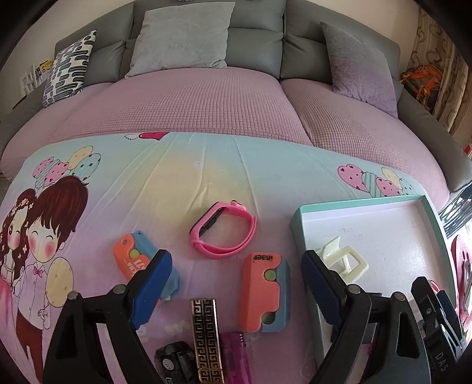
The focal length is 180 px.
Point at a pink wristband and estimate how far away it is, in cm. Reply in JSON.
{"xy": [218, 208], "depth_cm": 17.5}
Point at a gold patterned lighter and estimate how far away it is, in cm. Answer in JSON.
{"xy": [205, 336], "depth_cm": 11.4}
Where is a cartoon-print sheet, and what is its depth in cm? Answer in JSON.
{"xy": [79, 193], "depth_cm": 18.5}
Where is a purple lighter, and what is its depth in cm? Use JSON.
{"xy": [235, 355], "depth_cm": 11.0}
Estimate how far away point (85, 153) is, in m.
0.232
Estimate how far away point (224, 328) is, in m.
0.129
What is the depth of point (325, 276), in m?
0.081
